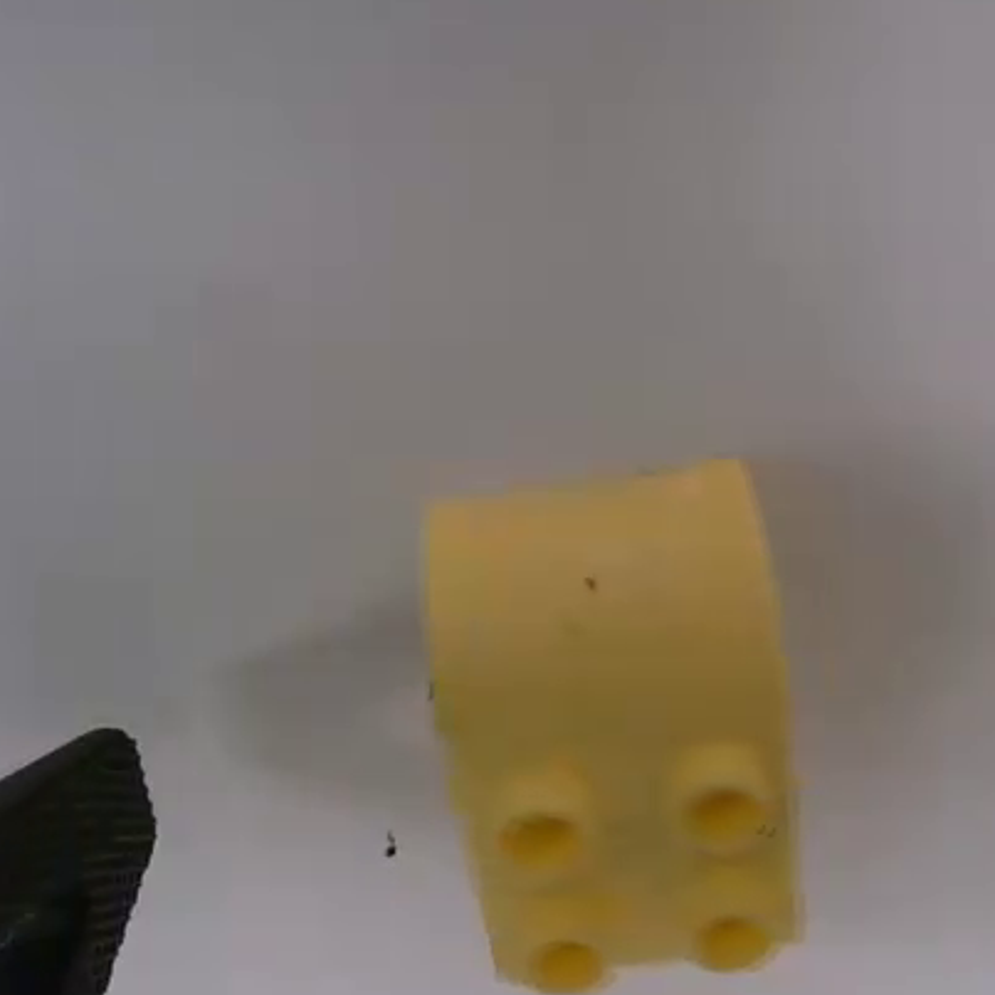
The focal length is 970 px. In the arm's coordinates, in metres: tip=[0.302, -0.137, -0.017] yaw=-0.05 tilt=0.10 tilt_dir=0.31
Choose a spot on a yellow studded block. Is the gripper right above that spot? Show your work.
Yellow studded block: pixel (618, 719)
Going straight down, the gripper lands at: (613, 778)
Offset right in the picture ≈ -0.001 m
Offset up in the picture ≈ 0.011 m
Picture right, in the arm's axes = (cos(yaw), sin(yaw)) = (cos(-0.05), sin(-0.05)) = (0.999, -0.050)
Picture up, in the arm's axes = (-sin(yaw), cos(yaw)) = (0.050, 0.999)
Move = offset right * picture right + offset up * picture up = -0.001 * (0.999, -0.050) + 0.011 * (0.050, 0.999) = (0.000, 0.011) m
Target = tip + move = (0.302, -0.137) + (0.000, 0.011) = (0.302, -0.126) m
Length of the move = sqrt(0.000^2 + 0.011^2) = 0.011 m
Lined up (within 0.02 m)? 0.011 < 0.02, so yes
